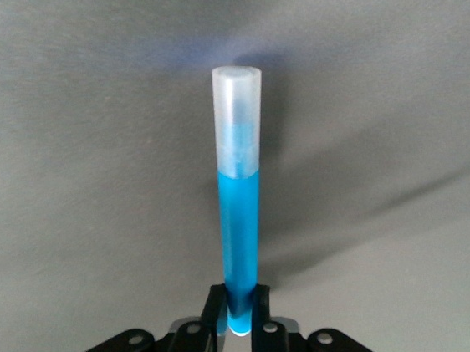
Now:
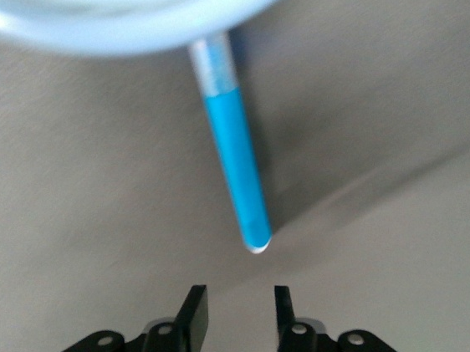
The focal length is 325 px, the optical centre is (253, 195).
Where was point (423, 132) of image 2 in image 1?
[444, 139]
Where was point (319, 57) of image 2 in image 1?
[334, 25]
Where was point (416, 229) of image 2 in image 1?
[415, 252]
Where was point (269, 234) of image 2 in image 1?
moved
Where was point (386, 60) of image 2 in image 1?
[418, 41]
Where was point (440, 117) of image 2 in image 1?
[467, 123]
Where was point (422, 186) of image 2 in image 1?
[431, 203]
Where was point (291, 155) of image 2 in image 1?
[282, 152]
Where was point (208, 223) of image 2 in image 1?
[169, 230]
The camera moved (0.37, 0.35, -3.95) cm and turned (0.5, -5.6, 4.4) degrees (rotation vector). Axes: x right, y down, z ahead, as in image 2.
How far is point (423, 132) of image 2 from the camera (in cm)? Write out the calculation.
Same point in image 1: (444, 139)
Lens distortion: small
With the camera's turn undone = (444, 139) rotated by (-0.5, 5.6, -4.4) degrees = (484, 122)
Shift in x = 484 - 423 = 61 px
Pixels from centre = 484 - 253 = 231 px
Depth = (focal length · move right - pixels from centre · move ahead) / shift = (325 · 0.37 - 231 · (-3.95)) / 61 = (120.25 - (-912.45)) / 61 = 1032.7 / 61 = 16.9 cm
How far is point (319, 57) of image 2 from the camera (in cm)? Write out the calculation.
Same point in image 1: (334, 25)
Lens distortion: small
With the camera's turn undone = (334, 25) rotated by (-0.5, 5.6, -4.4) degrees = (355, 17)
Shift in y = 17 - 57 = -40 px
Pixels from centre = 17 - 195 = -178 px
Depth = (focal length · move down - pixels from centre · move ahead) / shift = (325 · 0.35 - (-178) · (-3.95)) / (-40) = (113.75 - 703.1) / (-40) = -589.35 / (-40) = 14.7 cm
